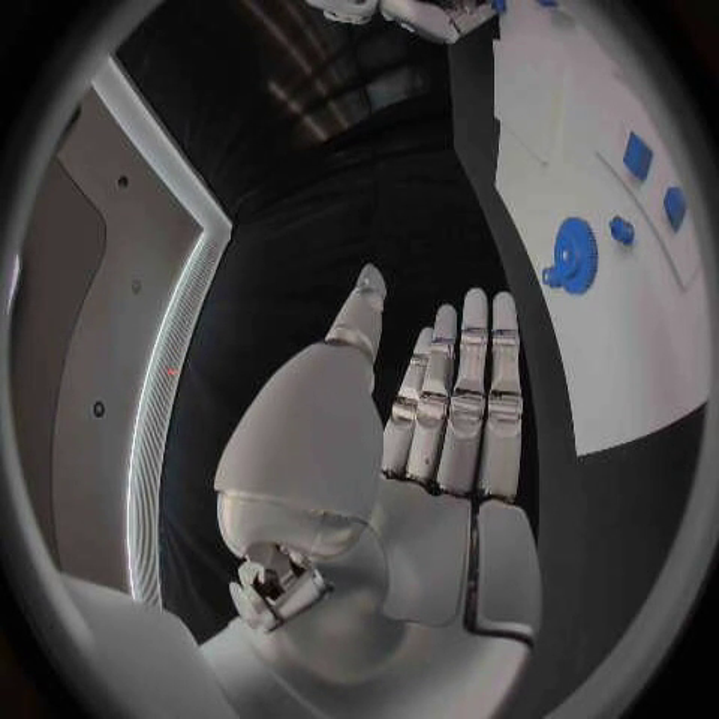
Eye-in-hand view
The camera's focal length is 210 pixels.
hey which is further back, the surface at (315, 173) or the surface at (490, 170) the surface at (315, 173)
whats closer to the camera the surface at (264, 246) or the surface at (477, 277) the surface at (477, 277)
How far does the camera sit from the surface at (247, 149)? about 101.6 centimetres
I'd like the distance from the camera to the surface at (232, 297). about 108.9 centimetres
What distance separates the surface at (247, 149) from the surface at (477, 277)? about 160.4 centimetres
